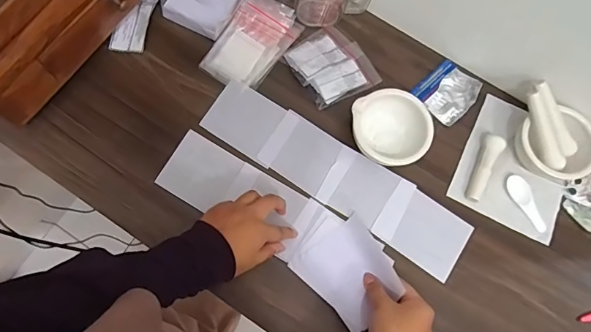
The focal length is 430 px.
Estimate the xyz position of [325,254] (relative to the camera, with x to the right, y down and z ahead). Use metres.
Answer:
(0.036, 0.110, 0.543)

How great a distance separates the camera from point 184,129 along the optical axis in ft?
1.83

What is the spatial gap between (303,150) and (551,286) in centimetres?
35.3

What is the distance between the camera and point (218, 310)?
3.749 feet

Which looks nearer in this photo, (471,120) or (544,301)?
(544,301)

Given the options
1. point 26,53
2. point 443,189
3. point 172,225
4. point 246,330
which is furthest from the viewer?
point 246,330

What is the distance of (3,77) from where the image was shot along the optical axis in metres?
0.43

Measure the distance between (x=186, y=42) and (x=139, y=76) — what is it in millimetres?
82

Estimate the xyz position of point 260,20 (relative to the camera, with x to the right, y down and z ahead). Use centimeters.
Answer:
(-5.0, -20.5, 59.2)

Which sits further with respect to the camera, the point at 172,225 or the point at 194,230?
the point at 172,225

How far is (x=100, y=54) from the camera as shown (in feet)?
1.81

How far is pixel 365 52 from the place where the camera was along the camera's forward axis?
0.62 metres

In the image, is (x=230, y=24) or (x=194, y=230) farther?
(x=230, y=24)

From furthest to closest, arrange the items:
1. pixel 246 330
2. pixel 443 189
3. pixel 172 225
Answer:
1. pixel 246 330
2. pixel 443 189
3. pixel 172 225

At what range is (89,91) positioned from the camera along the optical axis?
1.771 feet

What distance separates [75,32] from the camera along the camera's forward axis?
1.588ft

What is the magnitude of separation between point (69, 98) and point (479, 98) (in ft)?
1.83

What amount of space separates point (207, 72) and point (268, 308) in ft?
1.05

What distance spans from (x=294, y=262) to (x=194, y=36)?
1.104ft

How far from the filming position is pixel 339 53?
60.3 cm

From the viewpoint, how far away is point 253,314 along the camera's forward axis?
0.52 metres

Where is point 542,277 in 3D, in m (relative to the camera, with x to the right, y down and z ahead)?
(0.308, 0.139, 0.570)

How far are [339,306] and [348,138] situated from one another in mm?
212
